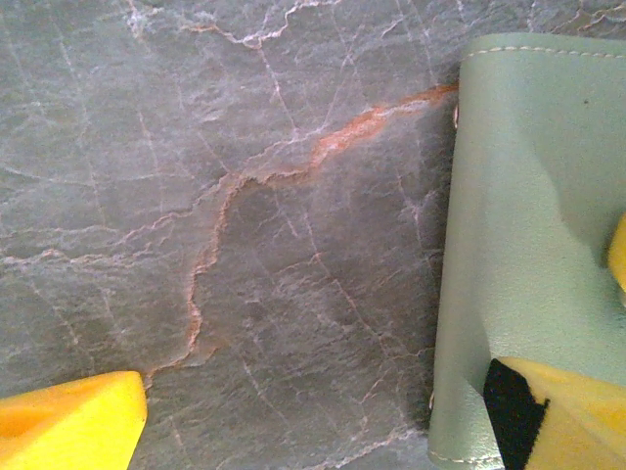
1. From the gripper's perspective, how far above or below its aim is the wallet at (528, 225)? [inches] Answer in a sentence.
Move 1.4 inches up.
2. How far do the fingertips need to slide left or right to match up with the wallet at (528, 225)? [inches] Answer in a sentence.
It's 2.0 inches to the right.
3. Along the gripper's axis, how far is the wallet at (528, 225) ahead of the jaws? [inches] Tell me briefly.
0.5 inches forward.
